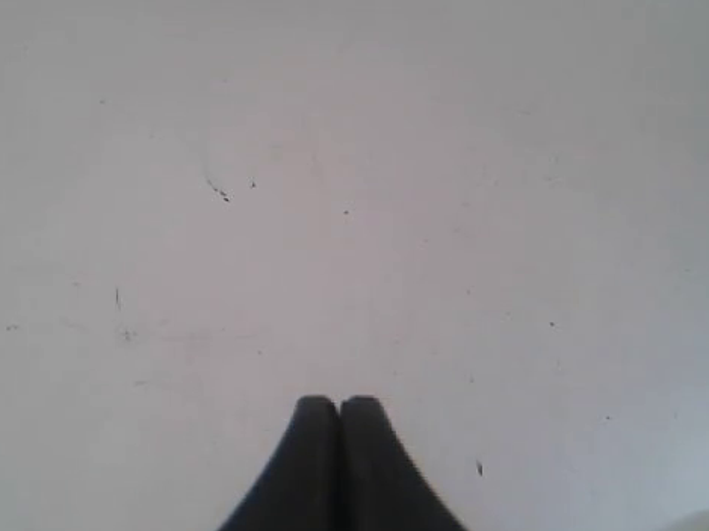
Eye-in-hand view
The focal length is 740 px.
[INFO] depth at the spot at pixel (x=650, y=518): 0.28 m
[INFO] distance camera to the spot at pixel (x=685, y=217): 0.41 m
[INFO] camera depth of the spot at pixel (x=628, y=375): 0.32 m
